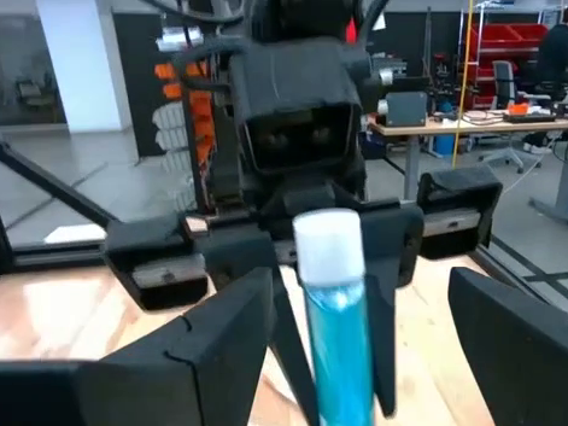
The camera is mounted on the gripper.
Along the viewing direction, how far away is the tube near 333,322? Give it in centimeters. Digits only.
12.8
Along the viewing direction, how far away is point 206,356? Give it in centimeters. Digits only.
6.3
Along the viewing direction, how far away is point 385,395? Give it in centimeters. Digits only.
13.8
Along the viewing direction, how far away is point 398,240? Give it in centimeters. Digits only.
16.5
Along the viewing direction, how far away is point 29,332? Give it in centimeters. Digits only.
49.8
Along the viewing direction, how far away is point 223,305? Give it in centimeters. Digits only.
8.0
